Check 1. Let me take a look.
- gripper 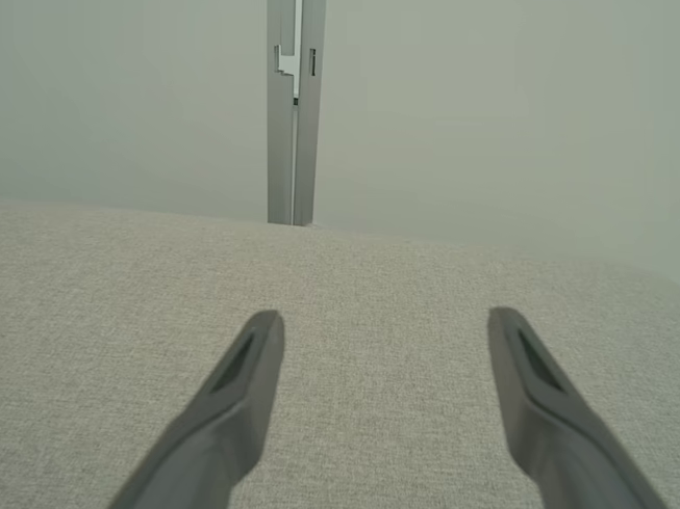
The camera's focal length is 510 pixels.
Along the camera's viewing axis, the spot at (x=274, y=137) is 68.1 cm out.
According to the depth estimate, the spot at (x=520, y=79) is 63.2 cm from the camera.
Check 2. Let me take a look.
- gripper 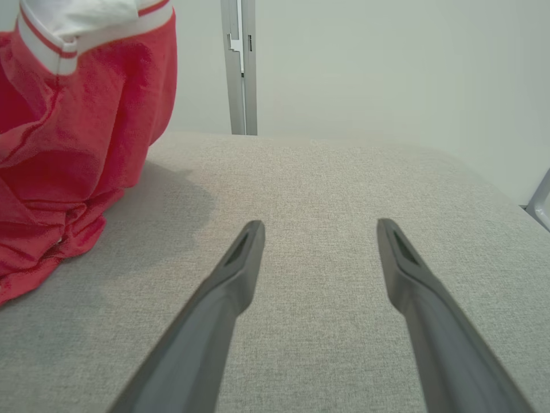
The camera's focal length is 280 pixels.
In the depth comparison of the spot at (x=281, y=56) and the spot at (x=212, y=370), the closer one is the spot at (x=212, y=370).
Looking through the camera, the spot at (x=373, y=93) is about 65.5 cm away.
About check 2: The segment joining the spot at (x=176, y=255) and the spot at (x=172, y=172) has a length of 14.3 cm.
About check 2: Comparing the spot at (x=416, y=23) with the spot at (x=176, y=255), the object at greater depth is the spot at (x=416, y=23).
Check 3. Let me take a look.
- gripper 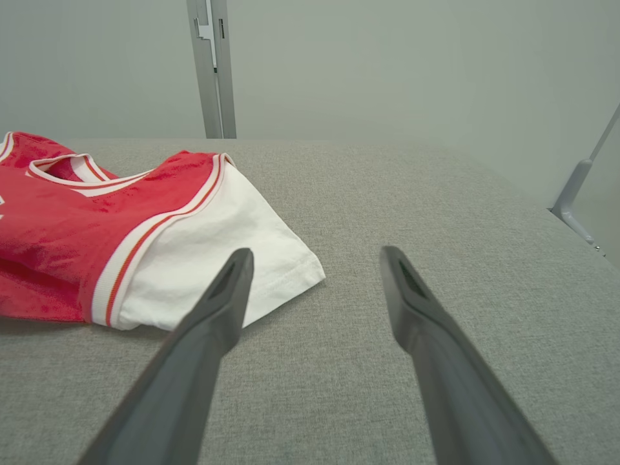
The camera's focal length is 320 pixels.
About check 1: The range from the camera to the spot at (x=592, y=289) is 42.2 cm.
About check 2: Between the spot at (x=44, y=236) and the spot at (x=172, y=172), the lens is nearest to the spot at (x=44, y=236).
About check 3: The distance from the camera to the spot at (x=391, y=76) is 64.5 cm.
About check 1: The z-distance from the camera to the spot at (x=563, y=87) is 63.2 cm.
